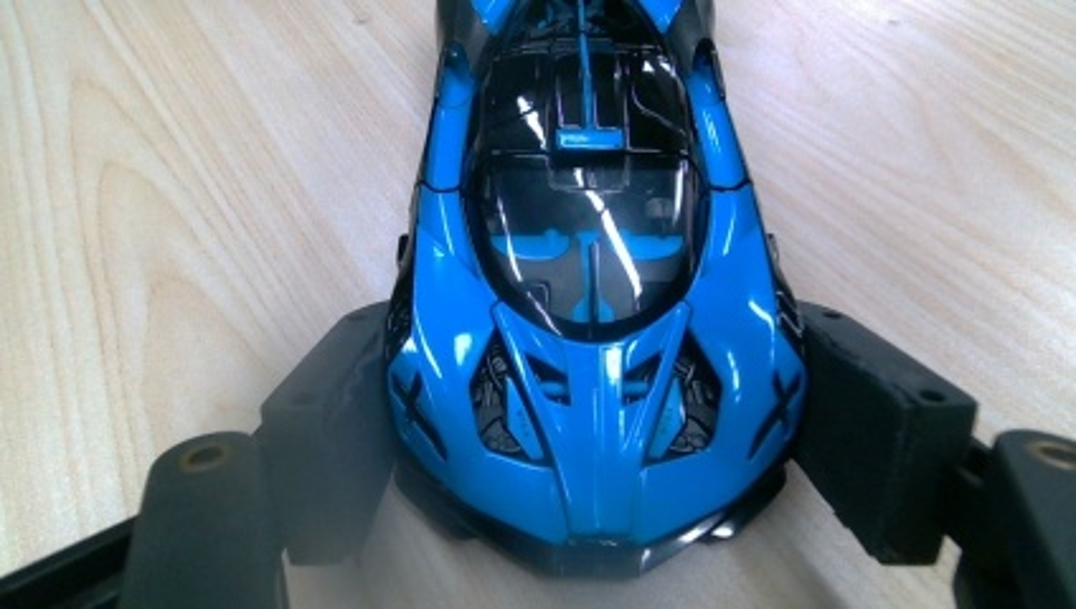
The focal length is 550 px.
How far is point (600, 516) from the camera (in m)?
0.08
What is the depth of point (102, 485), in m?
0.10
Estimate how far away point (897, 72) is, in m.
0.15
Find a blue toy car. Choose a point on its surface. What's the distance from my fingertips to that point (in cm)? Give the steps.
Where the fingertips would meet: at (581, 335), depth: about 11.2 cm
Blue toy car: at (595, 384), depth: about 8.3 cm
Forward = object depth - fingertip depth = 8.3 - 11.2 = -2.9 cm
Right of the fingertips: about 0.0 cm
Down from the fingertips: about 0.6 cm
Straight-line distance = sqrt(forward^2 + right^2 + down^2) = sqrt((-2.9)^2 + 0.0^2 + 0.6^2) = 3.0 cm
